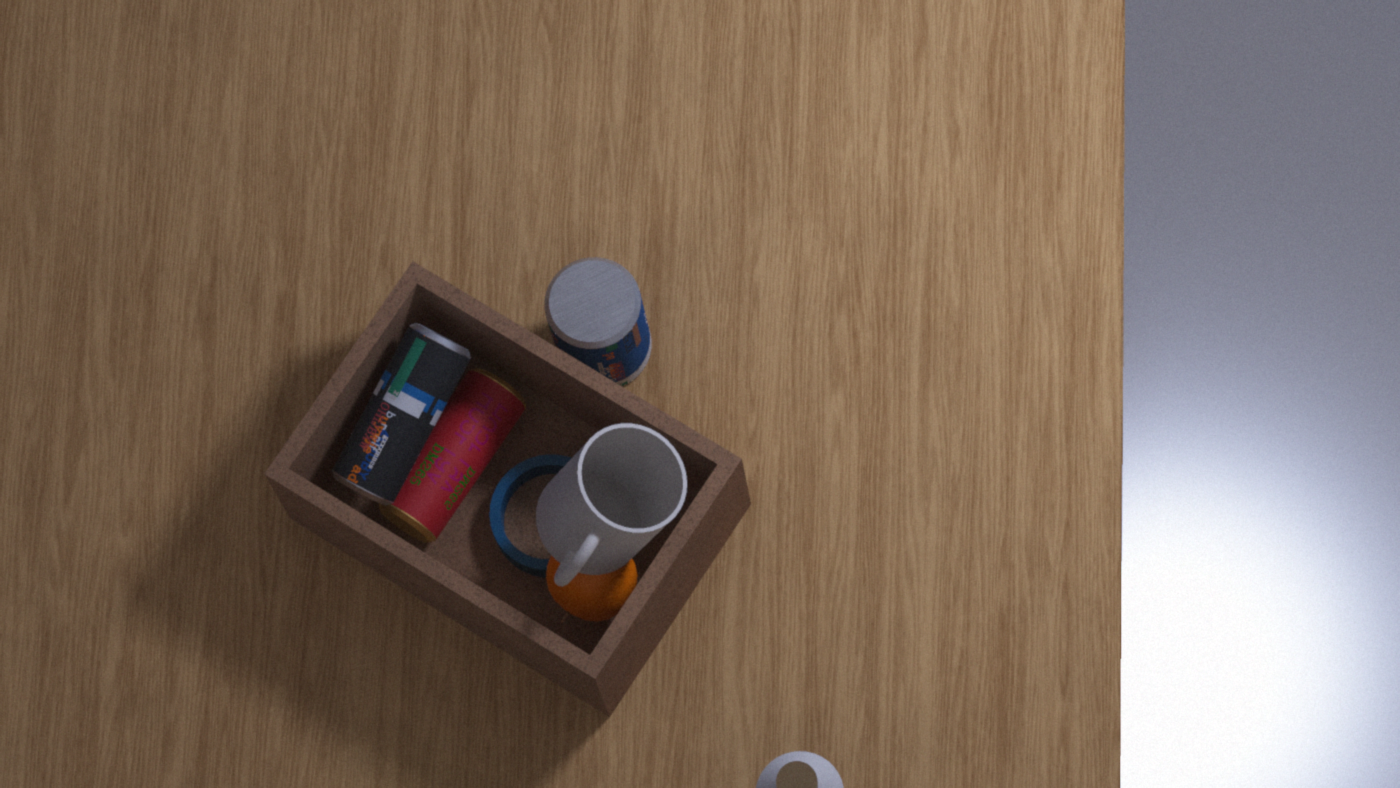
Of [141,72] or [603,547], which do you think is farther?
[141,72]

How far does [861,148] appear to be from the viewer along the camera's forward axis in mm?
3380

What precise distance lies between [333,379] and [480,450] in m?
0.132

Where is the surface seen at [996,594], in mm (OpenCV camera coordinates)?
(227, 154, 3259)

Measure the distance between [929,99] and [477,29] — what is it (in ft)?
1.215

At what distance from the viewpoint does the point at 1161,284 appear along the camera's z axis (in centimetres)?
398.2

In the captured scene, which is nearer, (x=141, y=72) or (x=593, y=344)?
(x=593, y=344)

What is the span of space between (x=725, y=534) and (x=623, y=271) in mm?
218

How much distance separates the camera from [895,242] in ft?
11.002

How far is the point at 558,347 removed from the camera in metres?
3.276

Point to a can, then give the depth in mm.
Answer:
(455, 454), 3267 mm

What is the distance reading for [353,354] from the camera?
10.592ft

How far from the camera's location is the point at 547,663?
10.504ft

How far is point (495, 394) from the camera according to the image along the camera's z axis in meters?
3.280

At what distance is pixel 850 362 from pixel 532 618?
320 mm

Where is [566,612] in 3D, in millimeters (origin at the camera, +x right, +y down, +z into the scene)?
(-101, 166, 3225)

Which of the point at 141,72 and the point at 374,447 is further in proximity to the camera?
the point at 141,72

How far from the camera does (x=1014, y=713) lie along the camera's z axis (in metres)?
3.230
